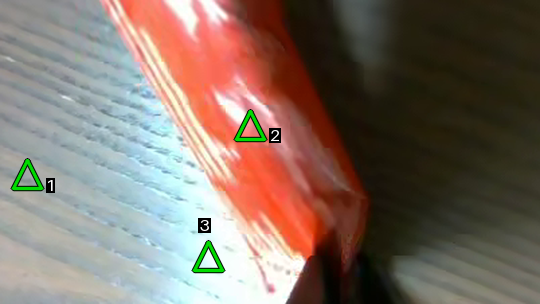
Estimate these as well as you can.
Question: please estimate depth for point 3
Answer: Approx. 113mm.

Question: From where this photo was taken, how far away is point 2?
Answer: Approx. 82mm.

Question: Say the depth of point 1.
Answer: Approx. 115mm.

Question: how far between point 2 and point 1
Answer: Approx. 65mm.

